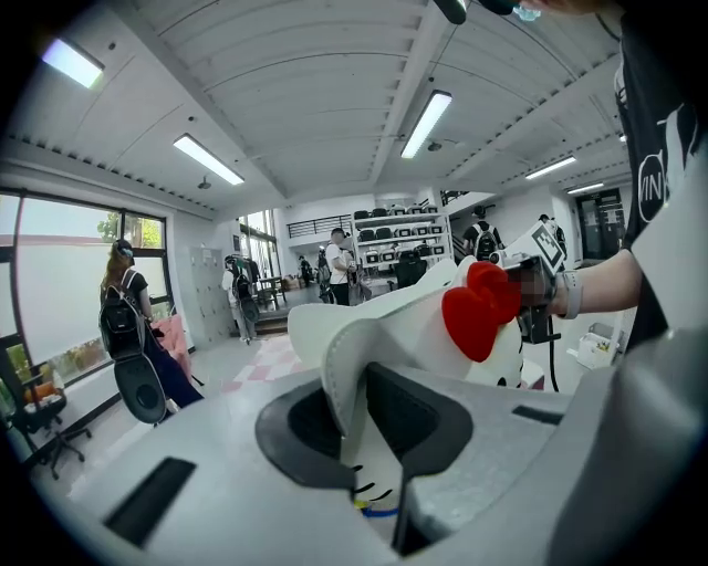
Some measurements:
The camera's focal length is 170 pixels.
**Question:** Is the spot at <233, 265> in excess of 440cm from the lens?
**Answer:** No

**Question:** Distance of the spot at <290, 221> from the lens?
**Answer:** 539cm from the camera.

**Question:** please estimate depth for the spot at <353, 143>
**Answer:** That's 215cm.

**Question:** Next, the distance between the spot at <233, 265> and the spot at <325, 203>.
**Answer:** Somewhere around 380cm.

